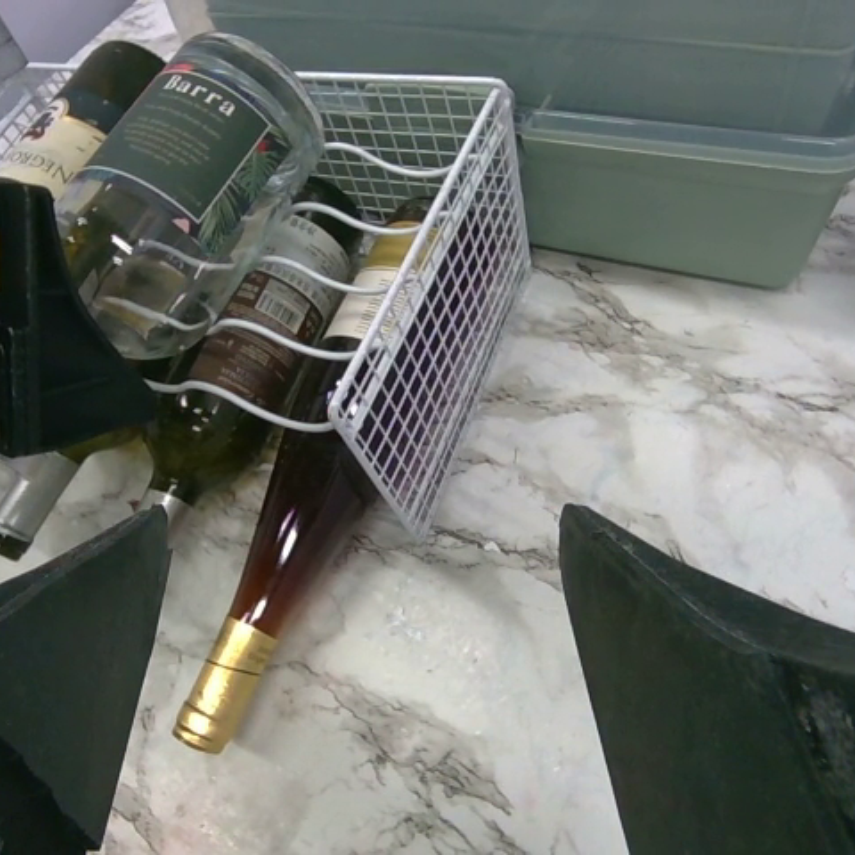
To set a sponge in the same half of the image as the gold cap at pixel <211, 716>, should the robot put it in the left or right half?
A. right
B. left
B

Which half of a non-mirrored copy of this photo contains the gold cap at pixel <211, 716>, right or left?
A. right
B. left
B

